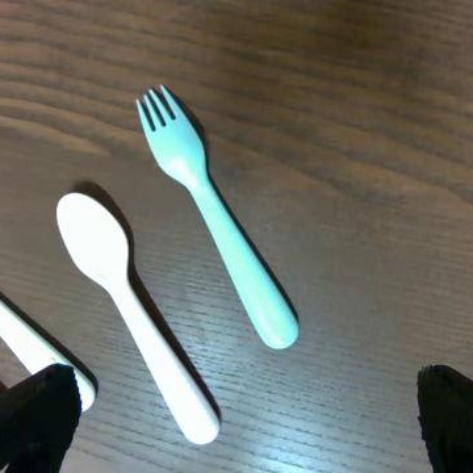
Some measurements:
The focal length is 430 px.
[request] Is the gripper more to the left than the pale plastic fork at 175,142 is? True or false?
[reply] false
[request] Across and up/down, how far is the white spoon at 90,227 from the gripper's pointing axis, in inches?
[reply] left: 3.3 inches, then down: 1.0 inches
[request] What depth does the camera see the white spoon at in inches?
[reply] 9.2 inches
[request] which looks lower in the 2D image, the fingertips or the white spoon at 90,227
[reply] the fingertips
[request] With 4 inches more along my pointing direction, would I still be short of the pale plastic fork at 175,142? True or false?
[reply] true
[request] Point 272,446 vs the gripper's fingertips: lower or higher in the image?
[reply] lower
